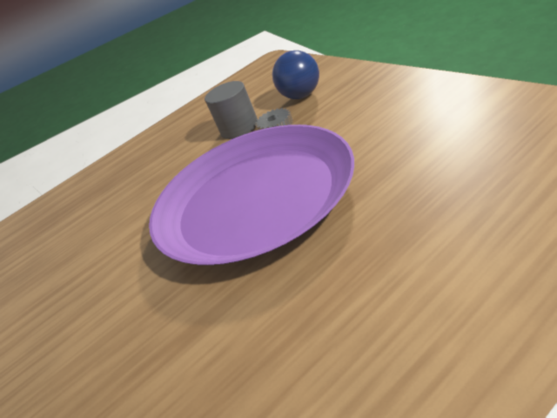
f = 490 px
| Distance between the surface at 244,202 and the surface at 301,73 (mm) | 143 |
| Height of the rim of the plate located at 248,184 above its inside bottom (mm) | 12 |
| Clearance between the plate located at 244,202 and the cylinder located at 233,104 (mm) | 29 |
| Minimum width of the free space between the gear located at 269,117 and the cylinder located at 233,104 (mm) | 5 |
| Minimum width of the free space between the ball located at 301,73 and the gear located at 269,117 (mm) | 15 |
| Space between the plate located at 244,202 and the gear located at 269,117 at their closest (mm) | 15 |
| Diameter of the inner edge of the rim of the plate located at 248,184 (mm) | 145 |
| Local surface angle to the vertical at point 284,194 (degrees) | 90 |
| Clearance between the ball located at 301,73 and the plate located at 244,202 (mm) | 56 |
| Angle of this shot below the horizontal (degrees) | 36 |
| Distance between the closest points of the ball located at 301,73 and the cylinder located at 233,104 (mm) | 26 |
